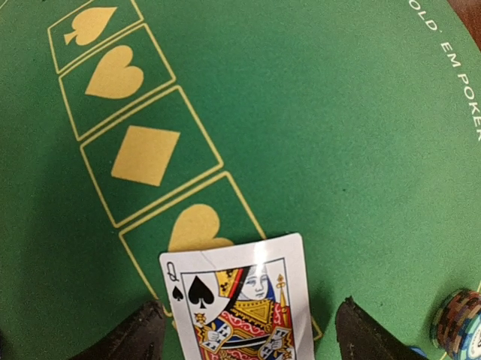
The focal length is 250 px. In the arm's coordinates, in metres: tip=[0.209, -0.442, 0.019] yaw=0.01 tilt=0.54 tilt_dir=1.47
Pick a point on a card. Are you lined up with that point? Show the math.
Card: at (239, 298)
Where the gripper would land: (249, 313)
Error right in the picture: about -0.005 m
Error up in the picture: about 0.007 m
Picture right, in the arm's axes = (cos(yaw), sin(yaw)) = (cos(0.01), sin(0.01)) = (1.000, 0.010)
Picture up, in the arm's axes = (-sin(yaw), cos(yaw)) = (-0.010, 1.000)
Move = error right * picture right + error up * picture up = -0.005 * (1.000, 0.010) + 0.007 * (-0.010, 1.000) = (-0.005, 0.007) m
Target = tip + move = (0.209, -0.442) + (-0.005, 0.007) = (0.204, -0.435) m
Length of the move = sqrt((-0.005)^2 + 0.007^2) = 0.009 m
Lined up (within 0.02 m)? 0.009 < 0.02, so yes
